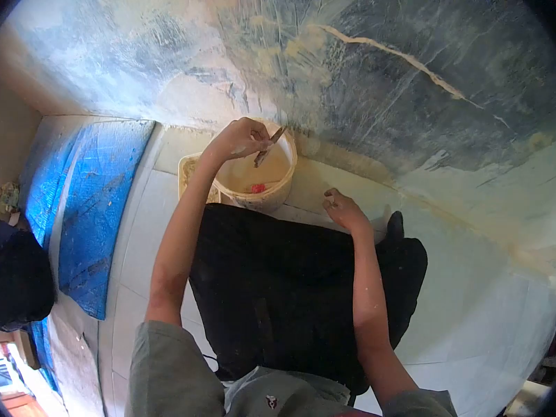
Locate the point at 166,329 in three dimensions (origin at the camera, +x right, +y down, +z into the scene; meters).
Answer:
(-0.122, 0.133, 0.184)

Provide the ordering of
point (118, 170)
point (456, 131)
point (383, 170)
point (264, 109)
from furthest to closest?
1. point (118, 170)
2. point (383, 170)
3. point (264, 109)
4. point (456, 131)

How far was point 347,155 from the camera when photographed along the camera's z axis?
0.533m

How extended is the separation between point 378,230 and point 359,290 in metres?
0.247

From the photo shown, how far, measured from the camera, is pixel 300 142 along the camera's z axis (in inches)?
21.33

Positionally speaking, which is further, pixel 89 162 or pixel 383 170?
pixel 89 162

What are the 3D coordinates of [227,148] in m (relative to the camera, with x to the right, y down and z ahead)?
(-0.076, -0.092, 0.312)

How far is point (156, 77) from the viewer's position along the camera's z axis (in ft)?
1.290

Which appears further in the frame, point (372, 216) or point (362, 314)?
point (372, 216)

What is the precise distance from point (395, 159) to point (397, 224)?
0.527 feet

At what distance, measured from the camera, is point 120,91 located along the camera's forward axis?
0.471 metres

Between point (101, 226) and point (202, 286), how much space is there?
1.596ft

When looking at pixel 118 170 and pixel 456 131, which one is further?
pixel 118 170

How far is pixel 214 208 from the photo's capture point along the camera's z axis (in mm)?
437

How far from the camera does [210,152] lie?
0.300 m

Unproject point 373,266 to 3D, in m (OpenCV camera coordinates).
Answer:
(0.179, 0.108, 0.364)

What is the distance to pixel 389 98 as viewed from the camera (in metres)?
0.297

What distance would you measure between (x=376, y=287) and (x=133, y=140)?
83.6cm

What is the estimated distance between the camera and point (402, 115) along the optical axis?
1.042 feet

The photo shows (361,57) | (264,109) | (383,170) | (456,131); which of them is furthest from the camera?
(383,170)

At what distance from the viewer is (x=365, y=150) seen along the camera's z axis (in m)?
0.472

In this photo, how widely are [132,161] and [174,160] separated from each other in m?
0.172

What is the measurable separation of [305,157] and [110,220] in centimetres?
66.0
